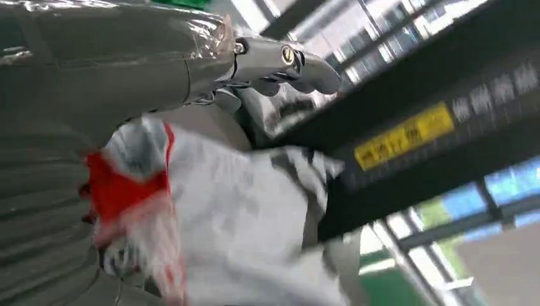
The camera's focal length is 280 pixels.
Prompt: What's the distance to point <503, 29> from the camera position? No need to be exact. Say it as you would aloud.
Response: twenty centimetres

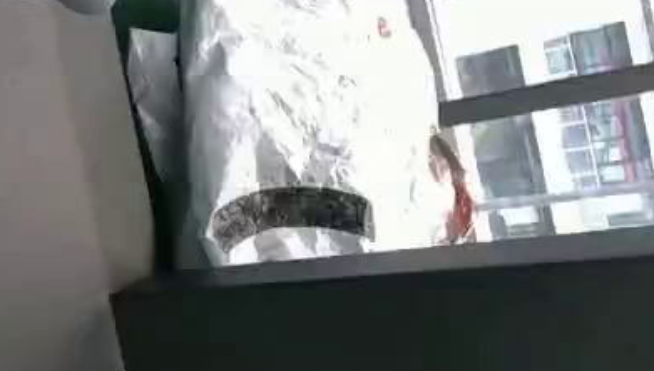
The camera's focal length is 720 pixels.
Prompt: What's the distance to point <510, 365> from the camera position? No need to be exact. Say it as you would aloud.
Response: twenty-three centimetres

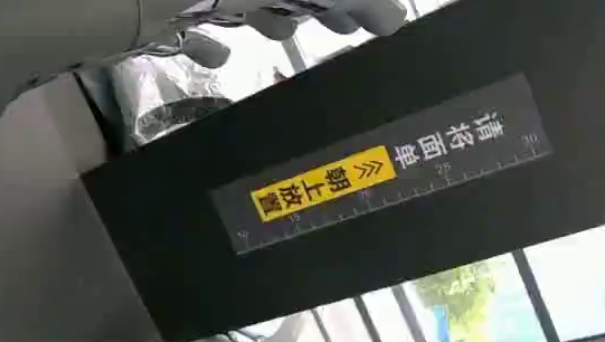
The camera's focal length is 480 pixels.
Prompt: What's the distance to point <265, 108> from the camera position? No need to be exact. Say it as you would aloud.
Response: twenty-eight centimetres

